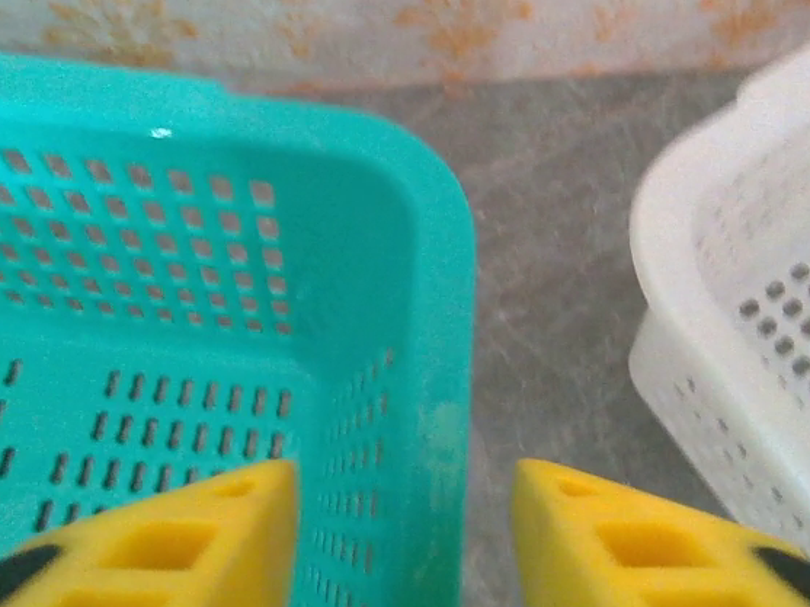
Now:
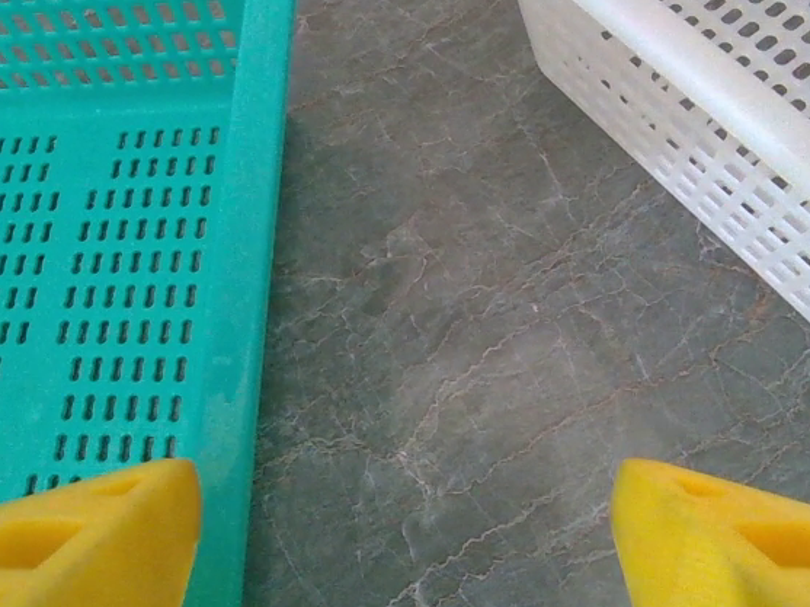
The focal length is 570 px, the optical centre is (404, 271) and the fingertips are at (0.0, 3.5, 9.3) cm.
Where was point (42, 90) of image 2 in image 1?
[13, 307]
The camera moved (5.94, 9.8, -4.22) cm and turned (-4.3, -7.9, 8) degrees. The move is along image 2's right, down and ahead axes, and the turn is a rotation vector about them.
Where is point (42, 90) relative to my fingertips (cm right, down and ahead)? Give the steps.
Match in image 1: (13, 307)
Lens distortion: small
With the camera's turn undone = (13, 307) rotated by (4.3, 7.9, -8) degrees = (126, 308)
Disparity in y = 308 − 90 = 218 px
Pixels from centre = 308 − 271 = 37 px
Depth = (focal length × move down − pixels from centre × move ahead) ÷ disparity = (570 × 9.8 − 37 × (-4.22)) ÷ 218 = (5586 − (-156.14)) ÷ 218 = 5742.14 ÷ 218 = 26.3 cm
Right of the camera ≈ -16.8 cm
Down from the camera ≈ -8.5 cm
From the fingertips = (right, down, depth) − fingertips = (-16.8, -8.5, 26.3) − (0.0, 3.5, 9.3) = (-16.8, -12.0, 17.0) cm
If I closed now, would that point be between the fingertips? no
